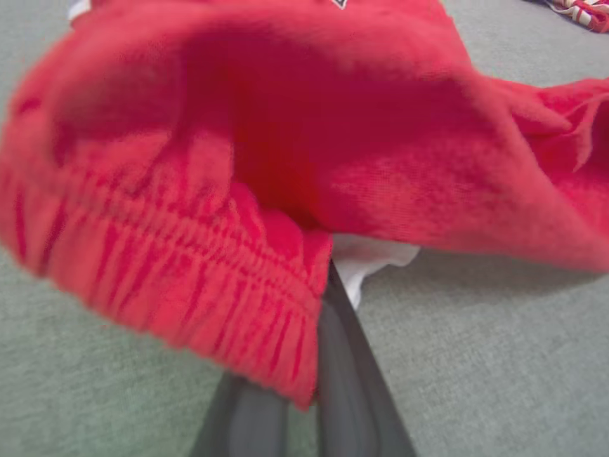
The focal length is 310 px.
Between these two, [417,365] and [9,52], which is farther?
[9,52]

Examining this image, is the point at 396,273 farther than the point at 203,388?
Yes

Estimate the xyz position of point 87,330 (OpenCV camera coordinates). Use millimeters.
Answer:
(-68, 32, 97)

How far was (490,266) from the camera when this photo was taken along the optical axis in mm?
125

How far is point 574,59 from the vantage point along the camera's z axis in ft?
0.796

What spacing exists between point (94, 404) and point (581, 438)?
0.153m

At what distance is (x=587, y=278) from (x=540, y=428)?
6.9cm

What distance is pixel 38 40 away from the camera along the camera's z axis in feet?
0.565

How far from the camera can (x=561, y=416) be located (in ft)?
0.331

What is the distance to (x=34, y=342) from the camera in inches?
3.66

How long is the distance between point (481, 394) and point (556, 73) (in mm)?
246

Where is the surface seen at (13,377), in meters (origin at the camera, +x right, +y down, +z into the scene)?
(-0.084, 0.043, 0.088)

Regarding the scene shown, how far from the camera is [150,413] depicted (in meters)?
0.088

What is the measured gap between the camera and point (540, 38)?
10.13 inches

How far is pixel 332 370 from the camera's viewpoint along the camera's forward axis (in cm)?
6.2

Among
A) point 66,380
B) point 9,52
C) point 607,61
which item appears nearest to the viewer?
point 66,380

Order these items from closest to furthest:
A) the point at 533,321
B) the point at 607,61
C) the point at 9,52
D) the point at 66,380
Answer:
the point at 66,380
the point at 533,321
the point at 9,52
the point at 607,61

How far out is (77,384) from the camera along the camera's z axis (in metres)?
0.090

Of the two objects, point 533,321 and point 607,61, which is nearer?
point 533,321

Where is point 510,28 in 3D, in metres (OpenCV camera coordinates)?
(0.182, -0.176, 0.260)

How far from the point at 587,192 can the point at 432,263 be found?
0.084 meters

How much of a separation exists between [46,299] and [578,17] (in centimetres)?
49.2

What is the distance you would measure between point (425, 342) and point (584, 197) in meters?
0.102
